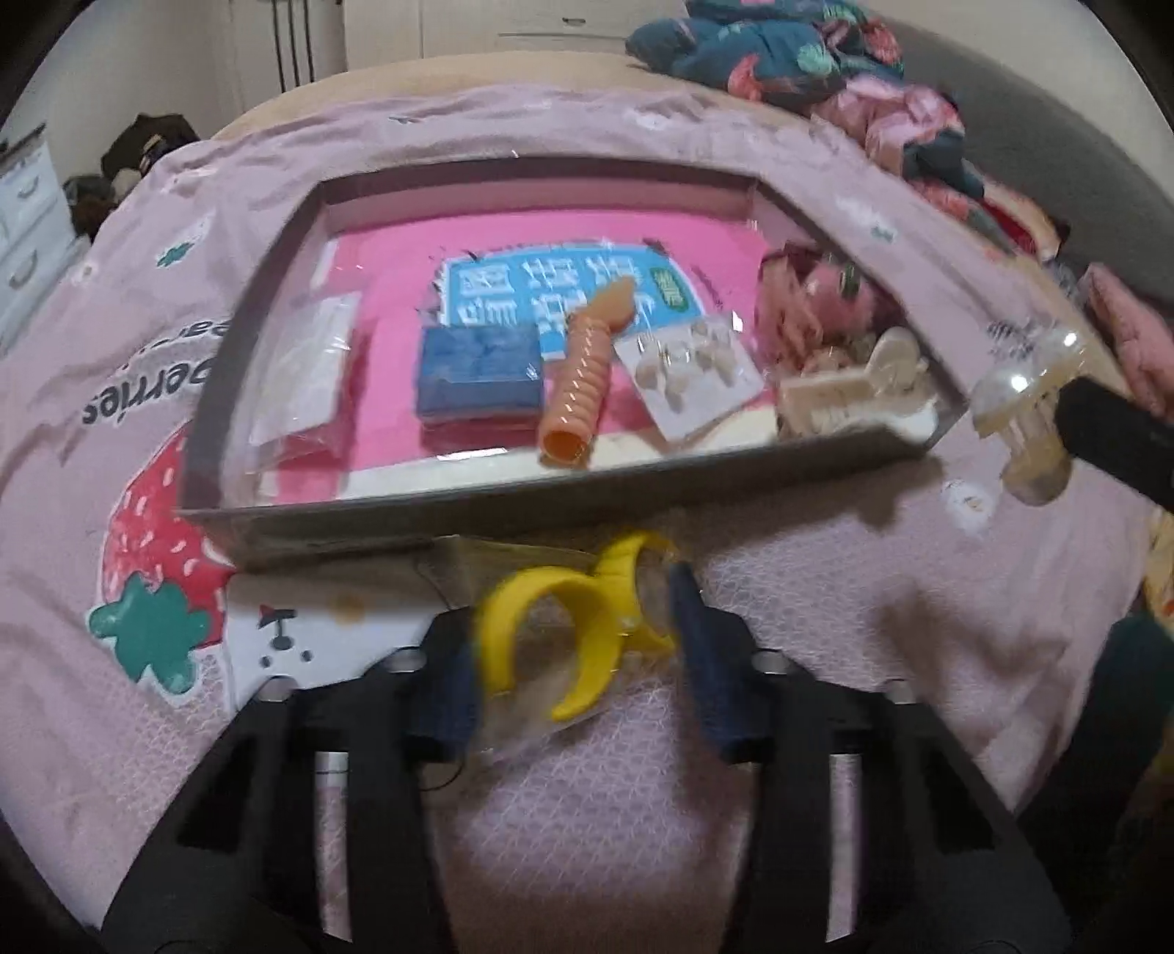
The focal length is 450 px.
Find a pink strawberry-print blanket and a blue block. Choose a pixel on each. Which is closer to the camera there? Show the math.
Pink strawberry-print blanket: pixel (605, 839), depth ≈ 8.7 cm
Blue block: pixel (475, 372), depth ≈ 13.9 cm
Depths: 8.7 < 13.9
Closer: pink strawberry-print blanket
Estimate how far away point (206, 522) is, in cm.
8.9
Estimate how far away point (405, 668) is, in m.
0.074
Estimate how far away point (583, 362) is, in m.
0.158
